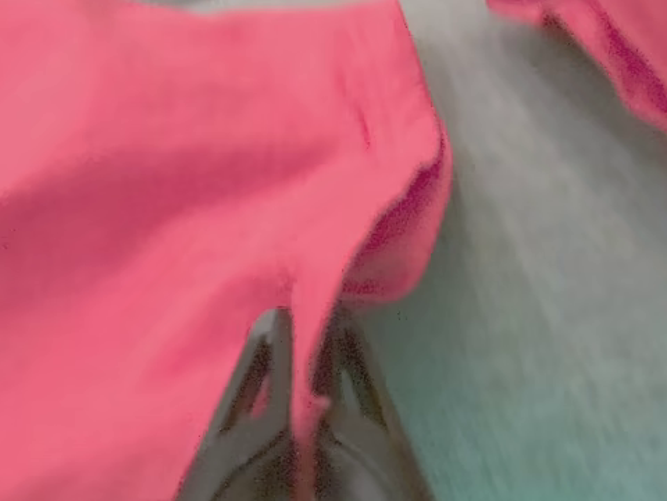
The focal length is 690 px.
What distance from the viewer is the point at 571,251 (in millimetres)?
140

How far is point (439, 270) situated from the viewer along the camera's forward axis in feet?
0.47

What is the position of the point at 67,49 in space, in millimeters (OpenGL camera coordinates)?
(-77, 58, -195)

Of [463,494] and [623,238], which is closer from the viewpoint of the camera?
[463,494]

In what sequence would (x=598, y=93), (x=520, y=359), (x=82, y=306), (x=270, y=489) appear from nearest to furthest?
(x=270, y=489) < (x=520, y=359) < (x=82, y=306) < (x=598, y=93)

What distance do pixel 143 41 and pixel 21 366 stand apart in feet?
0.34

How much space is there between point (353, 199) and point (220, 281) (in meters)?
0.03

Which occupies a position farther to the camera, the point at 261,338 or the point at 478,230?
the point at 478,230

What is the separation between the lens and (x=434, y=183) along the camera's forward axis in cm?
15.0

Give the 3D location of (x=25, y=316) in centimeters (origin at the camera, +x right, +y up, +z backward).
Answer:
(-6.9, -1.5, -14.9)

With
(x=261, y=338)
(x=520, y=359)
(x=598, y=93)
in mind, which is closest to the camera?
(x=261, y=338)

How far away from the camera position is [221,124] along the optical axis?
17.2 centimetres

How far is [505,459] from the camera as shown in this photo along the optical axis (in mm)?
113

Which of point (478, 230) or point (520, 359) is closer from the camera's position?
point (520, 359)

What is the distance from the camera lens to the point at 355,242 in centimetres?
12.5

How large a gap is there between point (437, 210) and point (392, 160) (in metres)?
0.02

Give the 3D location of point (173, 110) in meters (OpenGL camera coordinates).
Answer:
(-0.041, 0.036, -0.174)

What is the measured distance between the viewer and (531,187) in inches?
6.12

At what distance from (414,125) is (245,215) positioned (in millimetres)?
45

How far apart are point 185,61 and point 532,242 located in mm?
109

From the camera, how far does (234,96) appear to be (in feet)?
0.60

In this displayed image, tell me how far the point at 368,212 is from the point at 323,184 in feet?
0.08

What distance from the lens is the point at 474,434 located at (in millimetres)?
117
